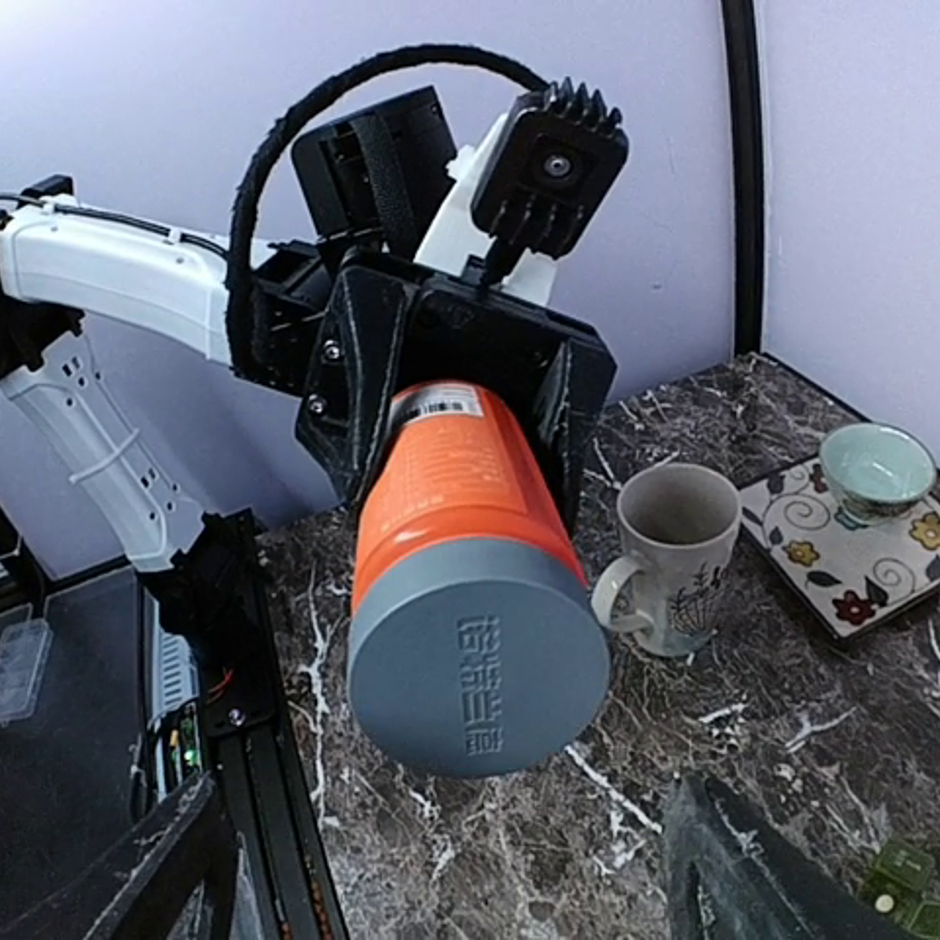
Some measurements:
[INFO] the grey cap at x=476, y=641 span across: 4.8 centimetres
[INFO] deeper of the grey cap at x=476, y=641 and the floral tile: the floral tile
